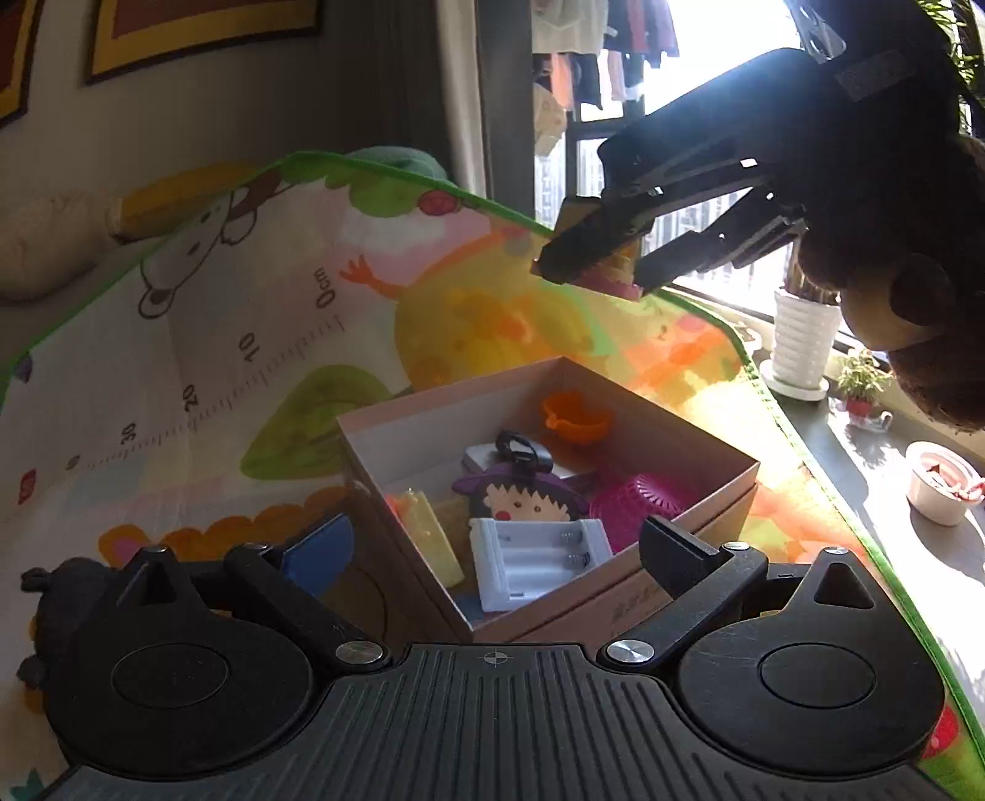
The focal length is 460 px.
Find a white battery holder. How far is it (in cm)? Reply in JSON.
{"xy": [536, 558], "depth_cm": 22.1}
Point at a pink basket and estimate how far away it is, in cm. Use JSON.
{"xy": [638, 503], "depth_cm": 25.3}
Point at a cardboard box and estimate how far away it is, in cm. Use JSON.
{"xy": [425, 419], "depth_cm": 33.2}
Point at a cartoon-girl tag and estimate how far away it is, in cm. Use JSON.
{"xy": [524, 503], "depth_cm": 27.0}
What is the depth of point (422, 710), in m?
0.046
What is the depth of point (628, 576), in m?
0.188
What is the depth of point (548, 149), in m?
1.415
